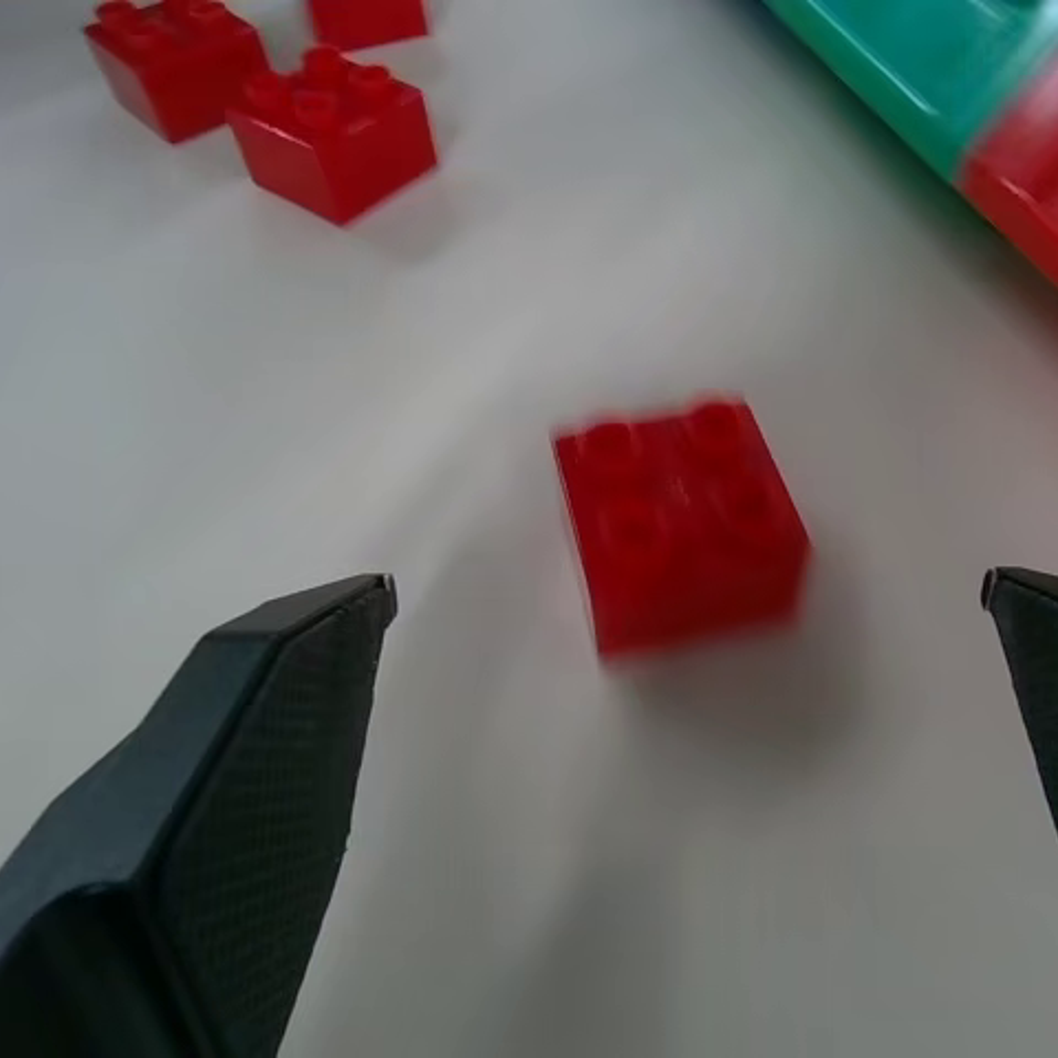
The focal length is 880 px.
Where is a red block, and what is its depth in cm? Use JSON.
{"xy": [688, 527], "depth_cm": 12.1}
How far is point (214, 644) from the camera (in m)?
0.073
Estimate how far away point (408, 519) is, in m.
0.145
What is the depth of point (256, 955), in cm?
6.6
